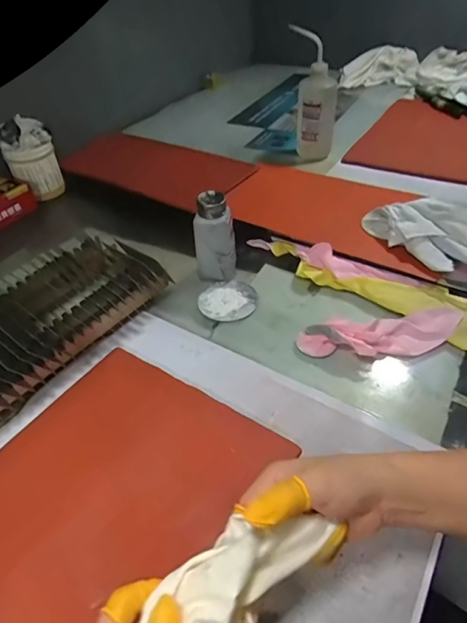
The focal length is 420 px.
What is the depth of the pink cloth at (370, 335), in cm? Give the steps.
Edges: (296, 341), (461, 322)
Actual size: about 20.6 cm
Size in pixels = sqrt((461 - 296)^2 + (341 - 322)^2) = 166 px
Distance = focal length * actual size / size in pixels = 420 * 20.6 / 166 = 52.1 cm
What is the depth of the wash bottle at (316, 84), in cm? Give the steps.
Edges: (310, 30), (318, 161)
Actual size: about 24.9 cm
Size in pixels = sqrt((318 - 310)^2 + (161 - 30)^2) = 131 px
Distance = focal length * actual size / size in pixels = 420 * 24.9 / 131 = 79.8 cm
